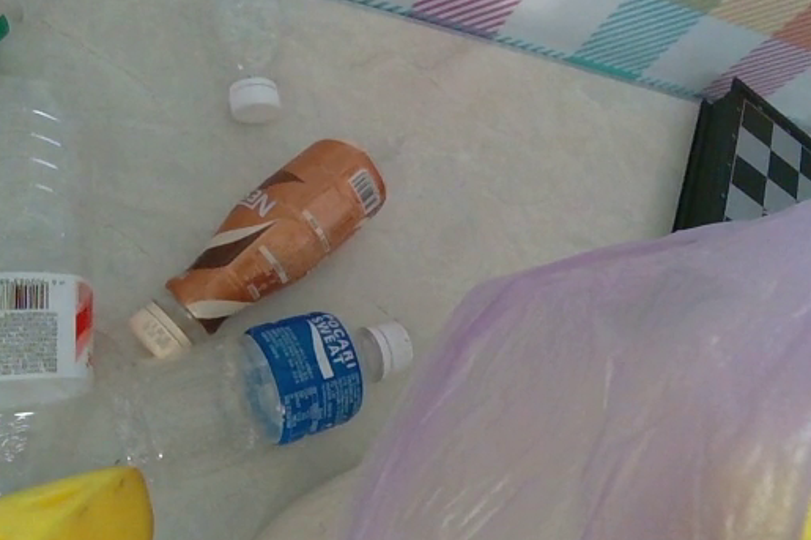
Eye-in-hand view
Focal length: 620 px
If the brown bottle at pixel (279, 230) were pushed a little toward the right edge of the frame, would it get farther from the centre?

no

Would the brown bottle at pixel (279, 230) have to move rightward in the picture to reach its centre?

yes

